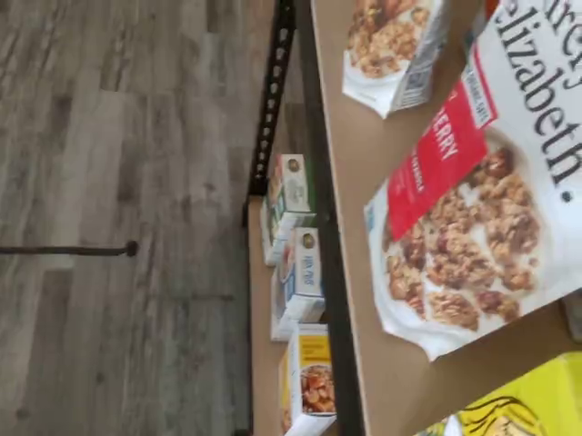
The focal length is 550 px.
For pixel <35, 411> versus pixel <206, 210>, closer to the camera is pixel <35, 411>.
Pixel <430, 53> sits 41 centimeters from the camera.
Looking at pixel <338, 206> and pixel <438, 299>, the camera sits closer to pixel <438, 299>.
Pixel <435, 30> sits 39 centimeters from the camera.
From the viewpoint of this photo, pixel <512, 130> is 26 centimeters away.
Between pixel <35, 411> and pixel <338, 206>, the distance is 82 centimeters.
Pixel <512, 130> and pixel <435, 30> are 16 centimeters apart.
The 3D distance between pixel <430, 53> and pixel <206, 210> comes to 89 centimeters.
